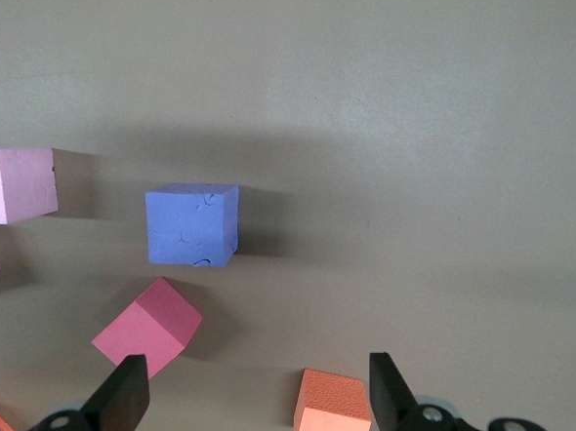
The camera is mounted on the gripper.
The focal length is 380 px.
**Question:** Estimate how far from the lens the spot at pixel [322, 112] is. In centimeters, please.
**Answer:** About 33.0cm.

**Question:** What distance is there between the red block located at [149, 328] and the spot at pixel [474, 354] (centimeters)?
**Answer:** About 30.8cm.

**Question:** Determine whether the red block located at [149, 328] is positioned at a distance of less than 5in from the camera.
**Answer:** Nope.

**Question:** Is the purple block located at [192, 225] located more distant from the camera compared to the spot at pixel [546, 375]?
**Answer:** Nope.

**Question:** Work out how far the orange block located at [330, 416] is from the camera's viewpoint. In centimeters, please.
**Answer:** About 32.4cm.

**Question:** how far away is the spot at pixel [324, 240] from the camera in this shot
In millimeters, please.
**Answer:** About 353mm.

